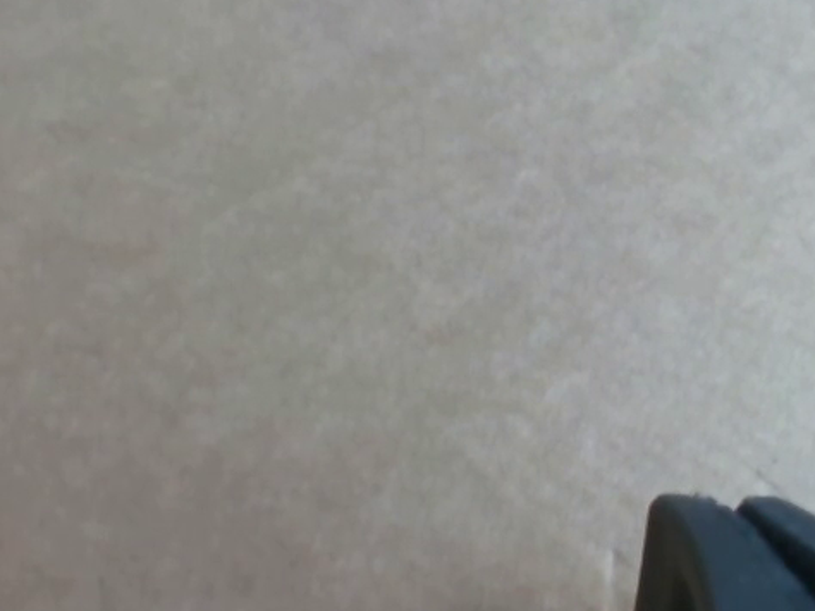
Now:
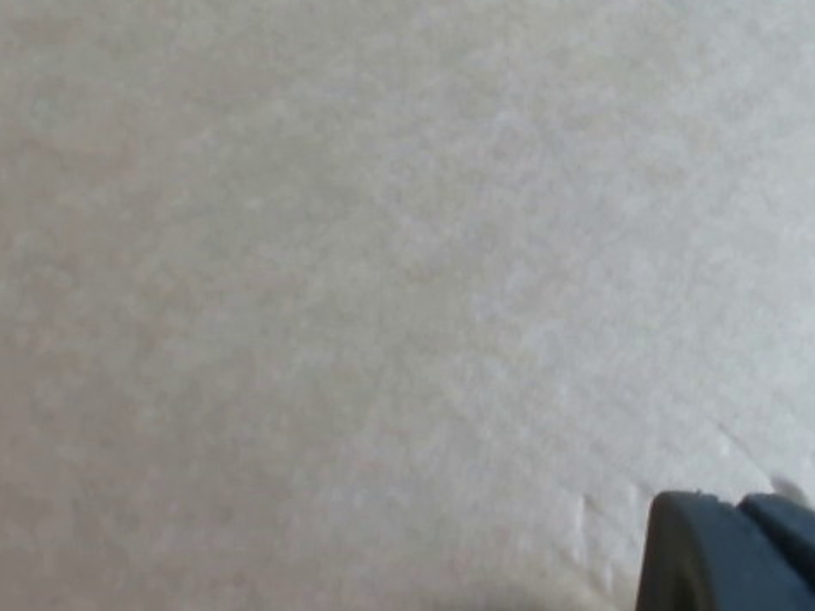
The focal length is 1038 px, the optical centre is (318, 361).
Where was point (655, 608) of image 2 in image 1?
on the gripper
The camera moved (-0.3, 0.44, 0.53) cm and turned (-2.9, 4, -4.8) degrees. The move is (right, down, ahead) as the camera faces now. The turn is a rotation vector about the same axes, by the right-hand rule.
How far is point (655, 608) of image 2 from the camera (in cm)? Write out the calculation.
Match in image 1: it moves with the camera, so can't triangulate
Depth ≈ 11.1 cm
